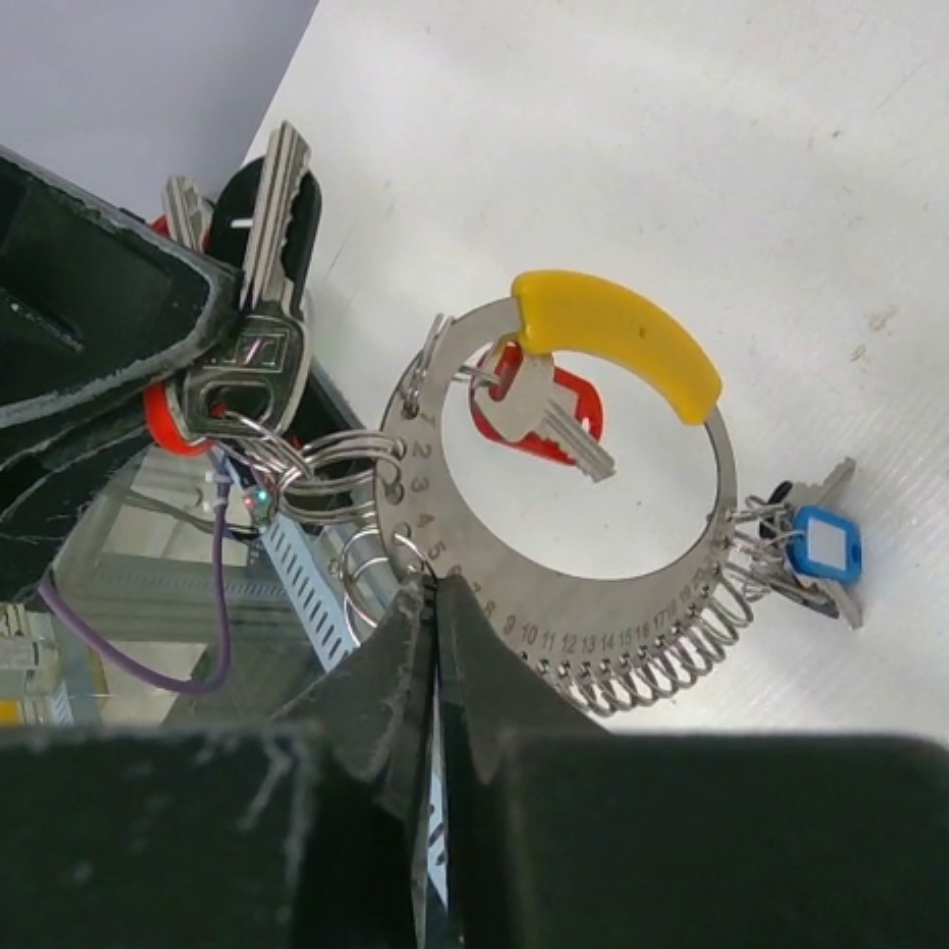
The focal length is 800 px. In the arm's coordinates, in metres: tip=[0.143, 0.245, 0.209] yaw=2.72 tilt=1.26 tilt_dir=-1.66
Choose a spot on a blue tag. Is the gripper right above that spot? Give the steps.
Blue tag: pixel (823, 548)
Spot straight below the gripper: (676, 616)
Gap right in the picture: about 0.007 m
Gap up in the picture: about 0.028 m
Picture right, in the arm's axes = (cos(yaw), sin(yaw)) = (cos(2.72), sin(2.72)) = (-0.912, 0.409)
Picture up, in the arm's axes = (-sin(yaw), cos(yaw)) = (-0.409, -0.912)
Move = gap right * picture right + gap up * picture up = 0.007 * (-0.912, 0.409) + 0.028 * (-0.409, -0.912) = (-0.018, -0.023) m
New position = tip + move = (0.143, 0.245) + (-0.018, -0.023) = (0.125, 0.222) m
Distance to move = sqrt((-0.018)^2 + (-0.023)^2) = 0.029 m
Lined up (within 0.02 m)? 0.029 >= 0.02, so no
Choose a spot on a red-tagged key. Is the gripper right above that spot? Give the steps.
Red-tagged key: pixel (579, 396)
Spot straight below the gripper: (676, 616)
Gap right in the picture: about 0.006 m (measured parallel to the ground, though from here the point appears left of the landing spot)
Gap up in the picture: about 0.047 m
Picture right, in the arm's axes = (cos(yaw), sin(yaw)) = (cos(2.72), sin(2.72)) = (-0.912, 0.409)
Picture up, in the arm's axes = (-sin(yaw), cos(yaw)) = (-0.409, -0.912)
Move = gap right * picture right + gap up * picture up = 0.006 * (-0.912, 0.409) + 0.047 * (-0.409, -0.912) = (-0.025, -0.040) m
New position = tip + move = (0.143, 0.245) + (-0.025, -0.040) = (0.118, 0.205) m
Distance to move = sqrt((-0.025)^2 + (-0.040)^2) = 0.047 m
Lined up (within 0.02 m)? 0.047 >= 0.02, so no
